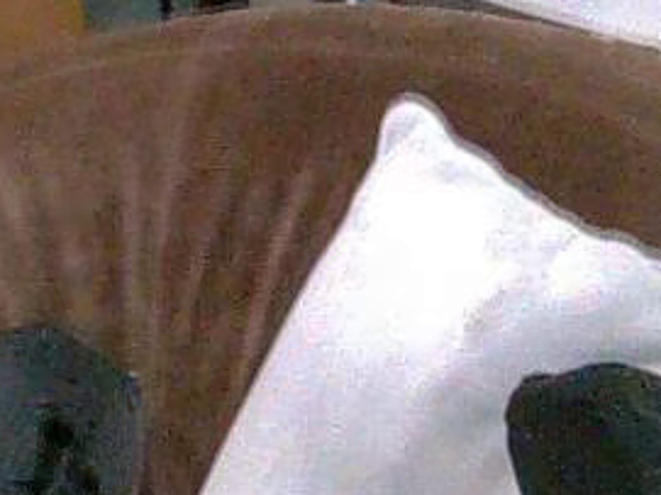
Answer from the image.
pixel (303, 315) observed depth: 36 centimetres
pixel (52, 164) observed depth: 66 centimetres
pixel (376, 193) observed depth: 37 centimetres
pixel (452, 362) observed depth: 28 centimetres
